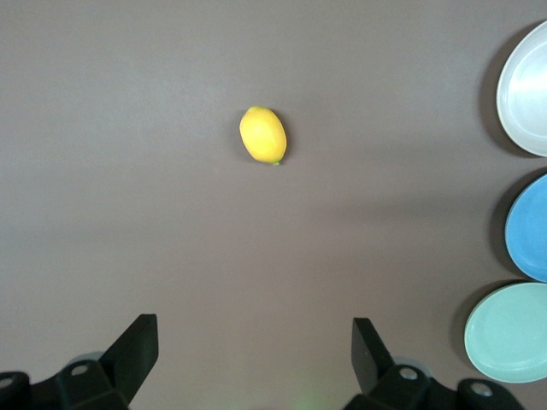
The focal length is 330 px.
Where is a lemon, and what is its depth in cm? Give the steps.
Pixel: (261, 127)
Opposite edges: (252, 107), (274, 164)
Size in pixels = √((274 − 252)² + (164 − 107)²) = 61 px
Real size ≈ 9.0 cm
Distance = focal length × real size ÷ size in pixels = 330 × 9.0 ÷ 61 = 48.7 cm
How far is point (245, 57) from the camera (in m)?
0.500
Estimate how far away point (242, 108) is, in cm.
51.9
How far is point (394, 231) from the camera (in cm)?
55.7
